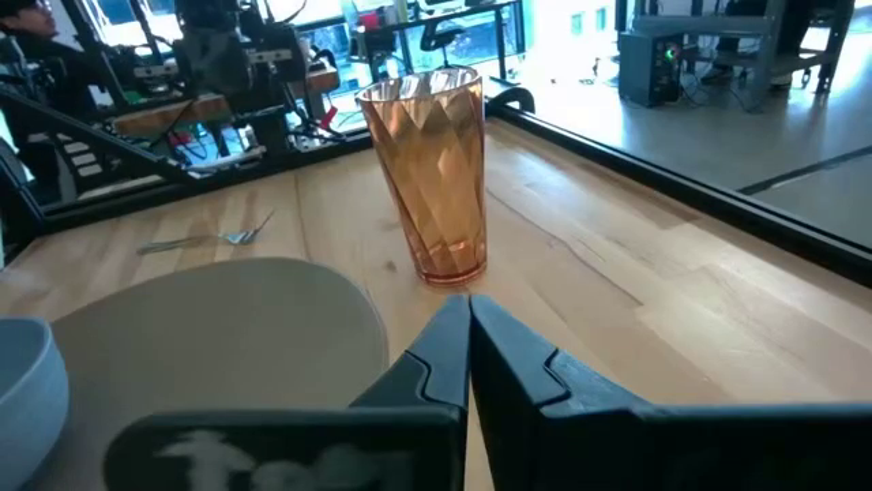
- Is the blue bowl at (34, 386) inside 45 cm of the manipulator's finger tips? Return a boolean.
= True
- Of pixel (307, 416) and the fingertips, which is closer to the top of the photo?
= The fingertips
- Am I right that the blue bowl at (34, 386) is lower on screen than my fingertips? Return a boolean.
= True
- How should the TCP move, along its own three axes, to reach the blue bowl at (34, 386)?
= 23.1 cm left; 10.4 cm down; 10.3 cm forward
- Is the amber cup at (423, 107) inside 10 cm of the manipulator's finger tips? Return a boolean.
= False
